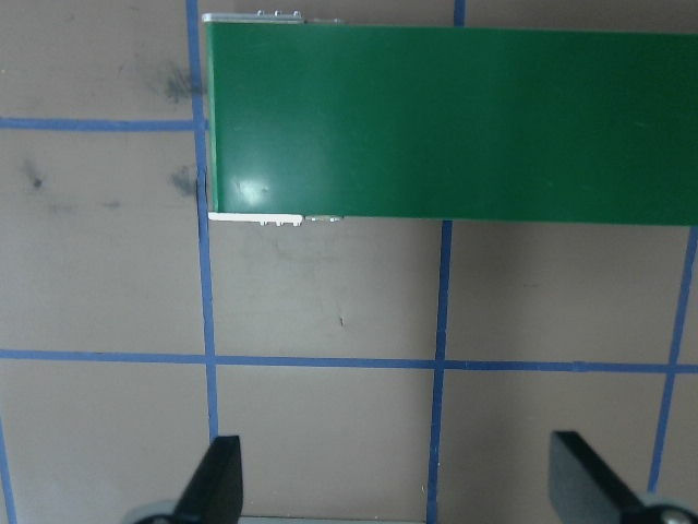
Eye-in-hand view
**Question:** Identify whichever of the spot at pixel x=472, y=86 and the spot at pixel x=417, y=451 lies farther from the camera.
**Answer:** the spot at pixel x=417, y=451

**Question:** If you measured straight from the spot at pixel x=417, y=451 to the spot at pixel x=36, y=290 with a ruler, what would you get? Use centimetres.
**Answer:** about 43.4cm

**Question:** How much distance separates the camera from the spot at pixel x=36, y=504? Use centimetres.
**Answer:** about 57.3cm

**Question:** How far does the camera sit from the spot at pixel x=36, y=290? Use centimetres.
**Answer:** about 51.9cm

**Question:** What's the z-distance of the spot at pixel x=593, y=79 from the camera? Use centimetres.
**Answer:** about 39.7cm

